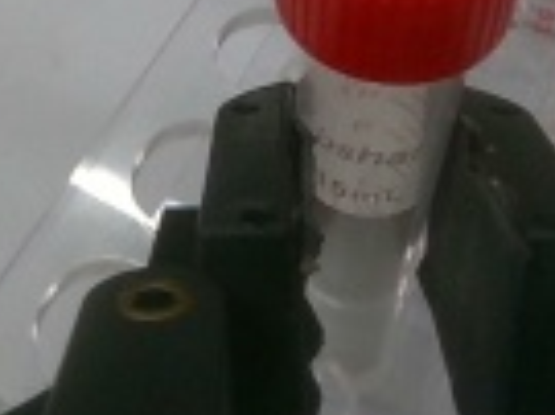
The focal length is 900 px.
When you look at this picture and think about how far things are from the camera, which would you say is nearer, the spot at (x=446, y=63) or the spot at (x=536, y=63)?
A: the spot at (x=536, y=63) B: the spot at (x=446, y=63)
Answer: B
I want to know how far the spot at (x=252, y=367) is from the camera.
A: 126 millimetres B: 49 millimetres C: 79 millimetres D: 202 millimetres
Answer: C
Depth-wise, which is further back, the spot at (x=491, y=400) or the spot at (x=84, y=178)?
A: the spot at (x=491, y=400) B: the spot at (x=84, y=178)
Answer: B
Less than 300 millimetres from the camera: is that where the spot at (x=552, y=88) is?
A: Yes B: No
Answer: A
